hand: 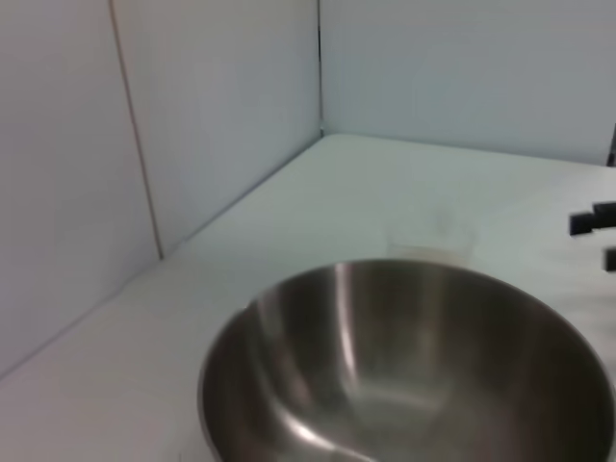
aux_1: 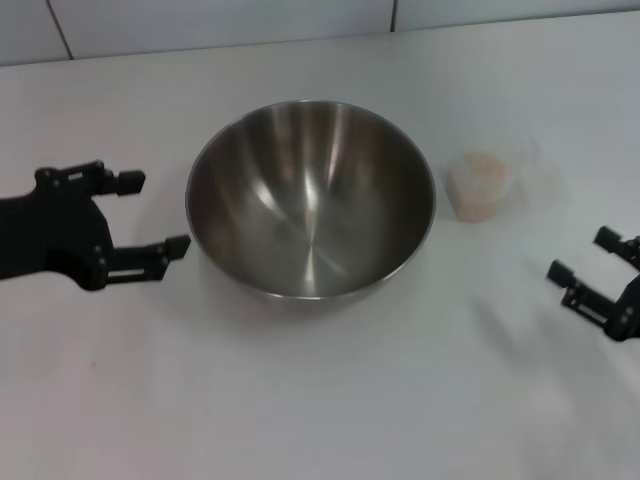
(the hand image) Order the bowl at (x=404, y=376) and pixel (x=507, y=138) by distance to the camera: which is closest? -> The bowl at (x=404, y=376)
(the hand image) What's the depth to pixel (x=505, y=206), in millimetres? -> Approximately 656 mm
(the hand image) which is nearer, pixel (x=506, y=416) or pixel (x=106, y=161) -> Pixel (x=506, y=416)
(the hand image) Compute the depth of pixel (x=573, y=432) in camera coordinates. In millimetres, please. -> Approximately 328 mm
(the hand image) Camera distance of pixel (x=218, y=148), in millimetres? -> Approximately 649 mm
